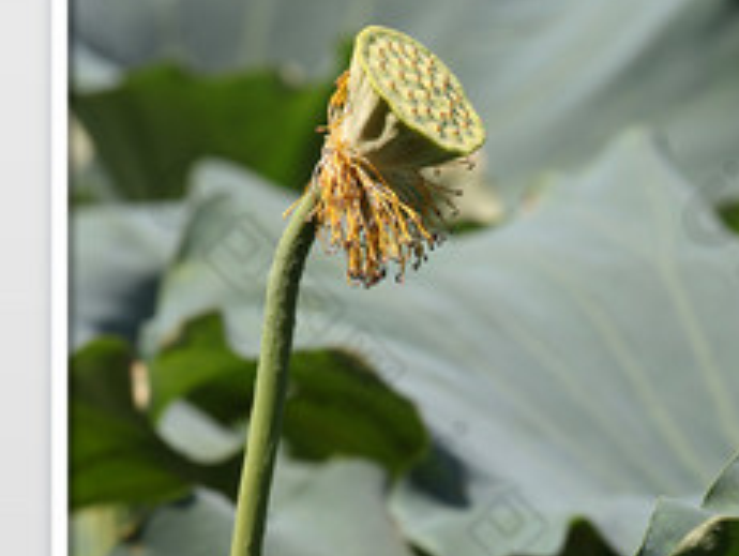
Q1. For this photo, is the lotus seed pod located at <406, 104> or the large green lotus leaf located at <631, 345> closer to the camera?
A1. lotus seed pod

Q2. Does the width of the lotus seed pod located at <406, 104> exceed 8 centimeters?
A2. No.

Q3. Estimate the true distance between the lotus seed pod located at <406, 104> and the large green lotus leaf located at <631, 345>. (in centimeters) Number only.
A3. 41.4

